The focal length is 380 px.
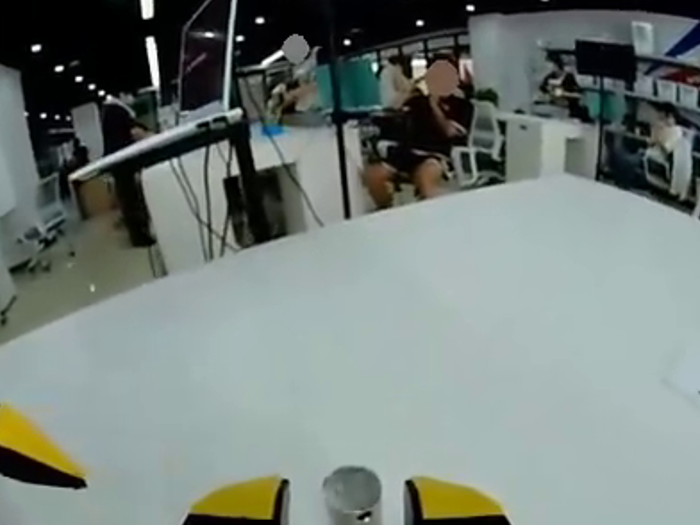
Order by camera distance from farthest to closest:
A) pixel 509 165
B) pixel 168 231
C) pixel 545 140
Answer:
1. pixel 509 165
2. pixel 545 140
3. pixel 168 231

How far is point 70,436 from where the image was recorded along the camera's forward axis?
196 mm

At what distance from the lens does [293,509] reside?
6.10 inches

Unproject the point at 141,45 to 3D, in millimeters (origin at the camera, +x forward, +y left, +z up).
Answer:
(3697, 2526, 2865)

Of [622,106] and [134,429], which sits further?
[622,106]

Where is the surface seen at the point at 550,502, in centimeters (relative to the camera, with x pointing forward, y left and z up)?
(14.1, -10.3, -11.4)

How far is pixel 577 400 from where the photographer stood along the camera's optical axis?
0.656 ft

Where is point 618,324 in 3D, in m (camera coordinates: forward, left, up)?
(0.267, -0.236, -0.044)

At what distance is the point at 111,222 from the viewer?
12.969 ft

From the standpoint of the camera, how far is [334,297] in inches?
13.61

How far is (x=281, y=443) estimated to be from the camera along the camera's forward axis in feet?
0.641

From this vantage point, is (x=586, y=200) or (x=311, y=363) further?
(x=586, y=200)

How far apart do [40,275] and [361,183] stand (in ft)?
10.363

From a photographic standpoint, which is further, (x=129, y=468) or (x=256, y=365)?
(x=256, y=365)

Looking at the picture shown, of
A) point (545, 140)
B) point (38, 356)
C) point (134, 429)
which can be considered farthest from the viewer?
point (545, 140)

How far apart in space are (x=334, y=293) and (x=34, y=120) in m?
4.981

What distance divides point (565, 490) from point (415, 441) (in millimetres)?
90

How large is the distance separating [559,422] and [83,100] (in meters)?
5.362

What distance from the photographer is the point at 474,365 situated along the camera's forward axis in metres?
0.245

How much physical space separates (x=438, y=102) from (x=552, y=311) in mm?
2323

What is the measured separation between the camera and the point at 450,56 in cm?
483.8

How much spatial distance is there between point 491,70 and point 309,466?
223.07 inches

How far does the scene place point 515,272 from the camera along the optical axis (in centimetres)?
36.4
